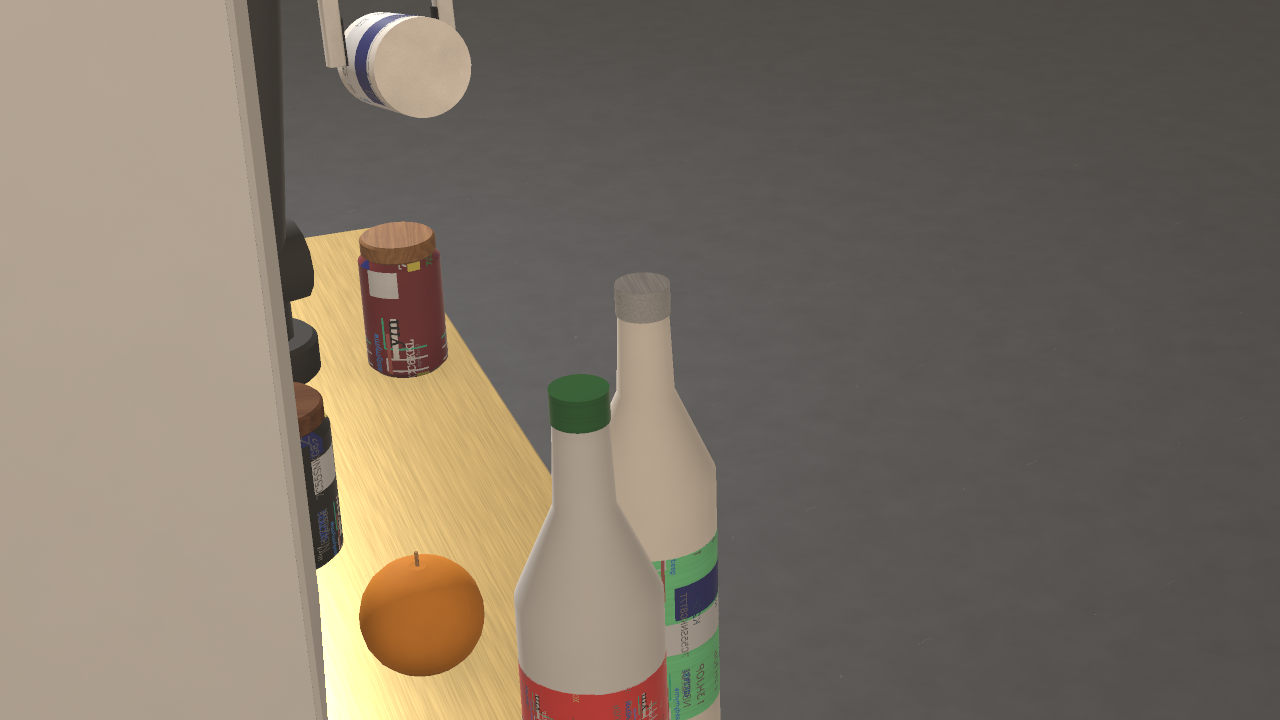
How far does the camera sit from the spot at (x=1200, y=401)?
2.86 meters
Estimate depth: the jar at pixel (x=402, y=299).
1.60 meters
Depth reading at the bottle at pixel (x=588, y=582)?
0.95 meters
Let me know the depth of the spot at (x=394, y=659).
1.22 meters
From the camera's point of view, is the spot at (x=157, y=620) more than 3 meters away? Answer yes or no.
no
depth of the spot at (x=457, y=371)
1.65 meters
